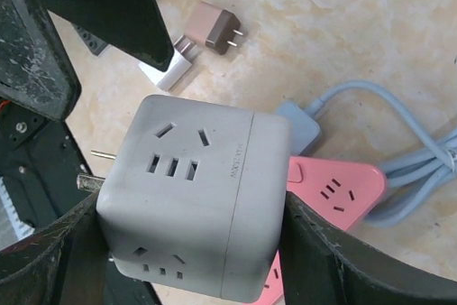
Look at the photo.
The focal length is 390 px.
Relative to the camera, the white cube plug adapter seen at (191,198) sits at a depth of 0.116 metres.
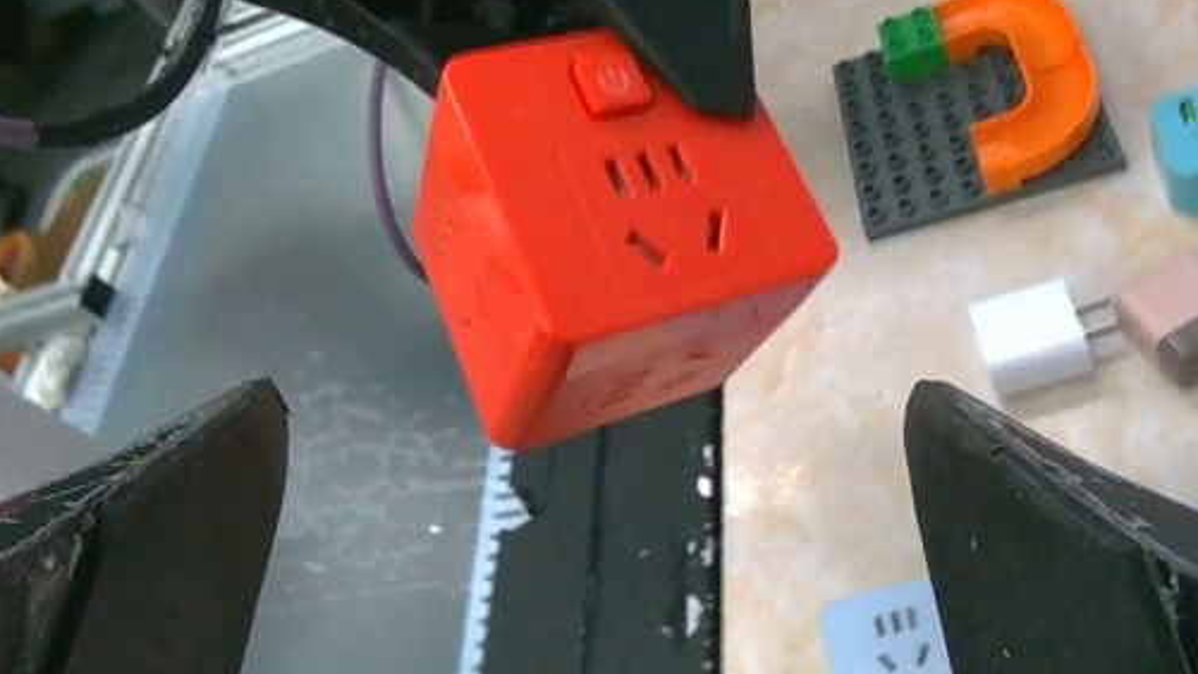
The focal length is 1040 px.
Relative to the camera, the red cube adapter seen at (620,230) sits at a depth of 0.177 metres.
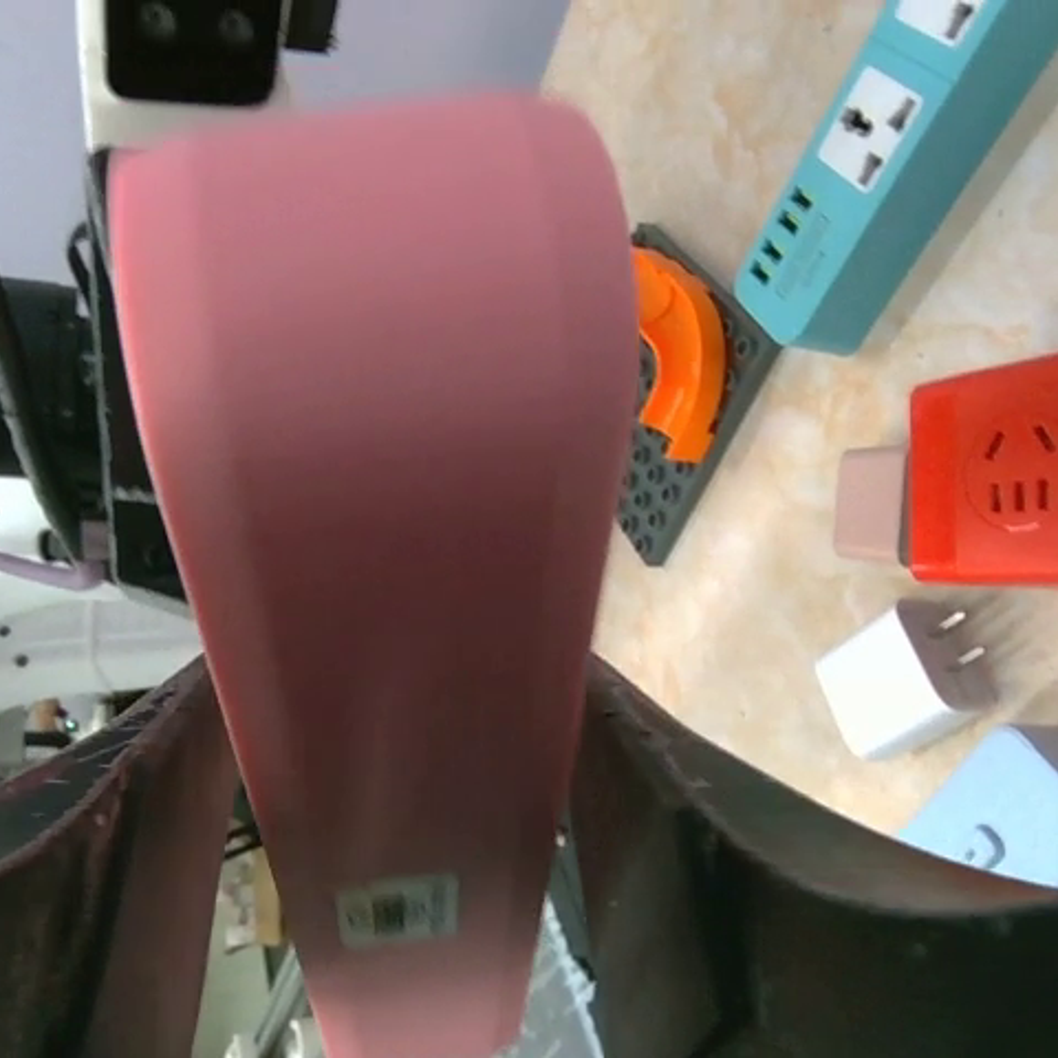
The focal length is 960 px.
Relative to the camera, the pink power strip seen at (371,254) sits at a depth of 0.058 metres.
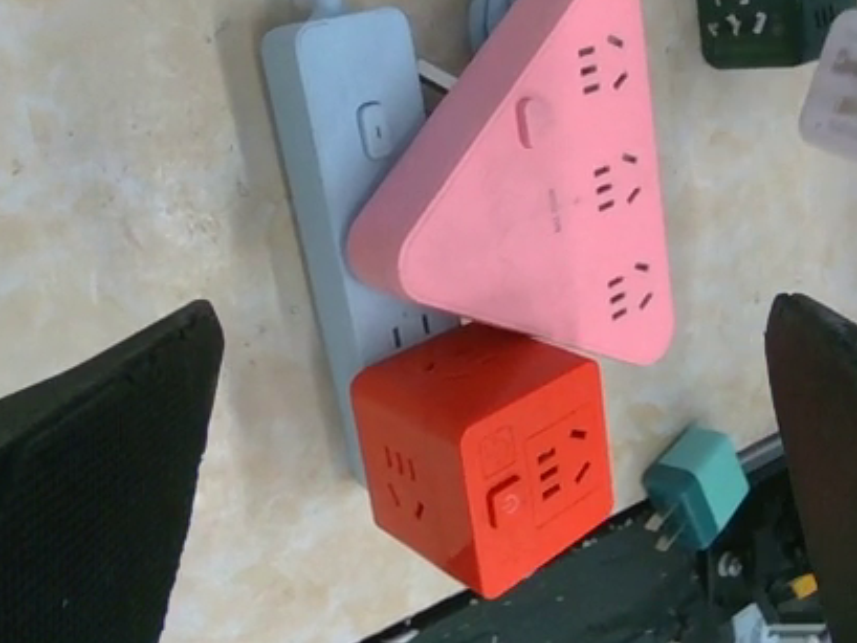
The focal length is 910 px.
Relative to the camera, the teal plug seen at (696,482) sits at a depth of 0.435 metres.
